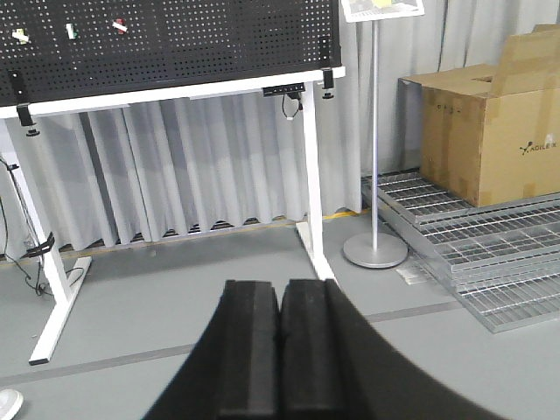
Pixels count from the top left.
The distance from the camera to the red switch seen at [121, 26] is 1.18 meters.
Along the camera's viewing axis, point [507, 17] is 2.21 meters out.
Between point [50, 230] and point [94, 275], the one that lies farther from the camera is point [94, 275].
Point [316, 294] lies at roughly 0.11 meters from the camera.
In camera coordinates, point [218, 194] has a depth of 2.19 meters.
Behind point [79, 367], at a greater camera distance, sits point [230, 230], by 0.78 meters.
